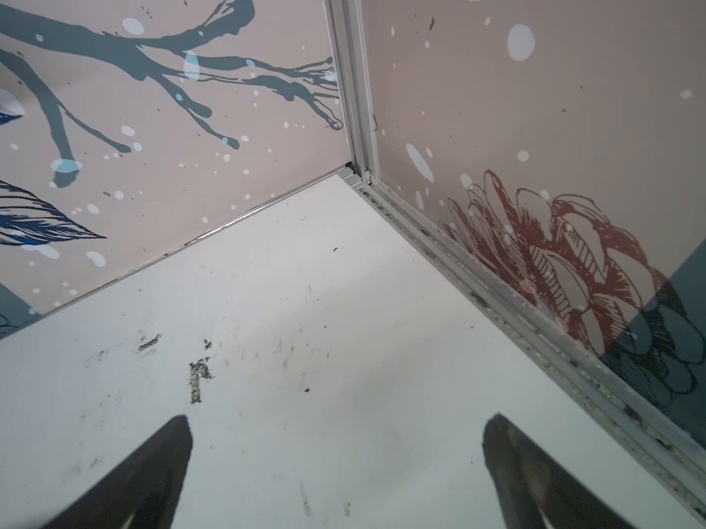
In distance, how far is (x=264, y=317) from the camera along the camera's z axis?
0.346 m

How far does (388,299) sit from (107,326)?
365 mm

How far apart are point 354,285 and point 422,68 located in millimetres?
240

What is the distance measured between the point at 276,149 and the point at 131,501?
0.478 metres

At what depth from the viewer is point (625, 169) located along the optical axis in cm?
21.0

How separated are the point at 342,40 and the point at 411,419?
0.453m

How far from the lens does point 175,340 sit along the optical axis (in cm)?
34.4

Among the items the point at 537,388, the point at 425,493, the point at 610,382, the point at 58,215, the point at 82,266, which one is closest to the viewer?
the point at 425,493

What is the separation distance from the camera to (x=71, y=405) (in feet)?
1.022

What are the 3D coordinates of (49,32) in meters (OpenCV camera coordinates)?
(-0.324, -0.231, 0.297)

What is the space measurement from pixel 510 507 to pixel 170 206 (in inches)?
20.23

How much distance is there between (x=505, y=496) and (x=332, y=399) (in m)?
0.206

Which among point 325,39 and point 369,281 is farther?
point 325,39

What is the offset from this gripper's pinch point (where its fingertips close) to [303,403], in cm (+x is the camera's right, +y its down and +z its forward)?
(-4.1, 7.2, 18.3)

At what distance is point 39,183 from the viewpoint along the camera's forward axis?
1.183 feet

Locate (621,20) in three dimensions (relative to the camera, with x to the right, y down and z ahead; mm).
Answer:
(153, -132, 176)

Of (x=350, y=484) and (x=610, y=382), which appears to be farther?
(x=610, y=382)

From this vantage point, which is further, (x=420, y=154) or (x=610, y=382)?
(x=420, y=154)

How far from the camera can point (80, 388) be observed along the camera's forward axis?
1.058 feet

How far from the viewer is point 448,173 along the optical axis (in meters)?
0.378

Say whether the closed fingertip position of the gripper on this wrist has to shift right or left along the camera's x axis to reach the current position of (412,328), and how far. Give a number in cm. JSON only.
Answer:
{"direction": "right", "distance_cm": 6.6}

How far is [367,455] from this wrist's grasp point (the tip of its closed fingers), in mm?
178

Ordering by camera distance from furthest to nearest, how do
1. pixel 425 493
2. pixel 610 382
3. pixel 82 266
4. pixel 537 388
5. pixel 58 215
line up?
pixel 82 266 > pixel 58 215 > pixel 610 382 > pixel 537 388 > pixel 425 493

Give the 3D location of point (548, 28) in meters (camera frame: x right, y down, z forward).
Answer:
(0.134, -0.152, 0.209)

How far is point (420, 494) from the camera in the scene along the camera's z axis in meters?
0.224

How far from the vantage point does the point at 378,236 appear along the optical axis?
1.304 ft

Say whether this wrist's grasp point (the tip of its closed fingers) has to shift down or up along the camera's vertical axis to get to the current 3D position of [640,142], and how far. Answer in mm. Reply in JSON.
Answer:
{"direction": "up", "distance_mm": 122}
